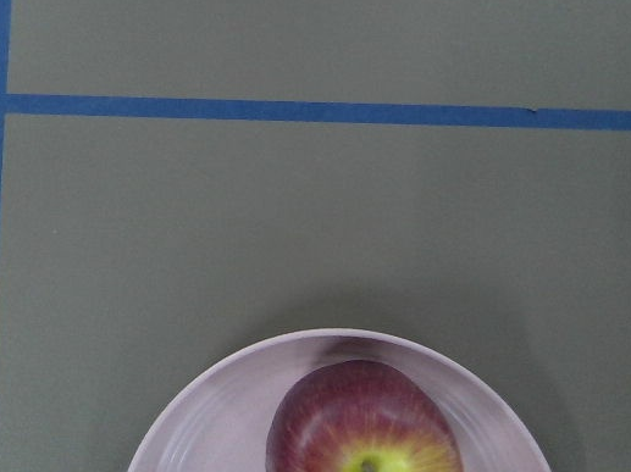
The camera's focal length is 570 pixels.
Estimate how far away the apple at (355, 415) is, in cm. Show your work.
True size ≈ 6.7 cm
Endpoints: (275, 415), (443, 415)
Size in the image = 443 - 275 = 168 px
Distance from the camera = focal length × true size / size in the image = 570 × 6.7 / 168 = 22.7 cm
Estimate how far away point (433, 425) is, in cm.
21.3
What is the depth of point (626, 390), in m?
0.275
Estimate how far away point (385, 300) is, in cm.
28.0
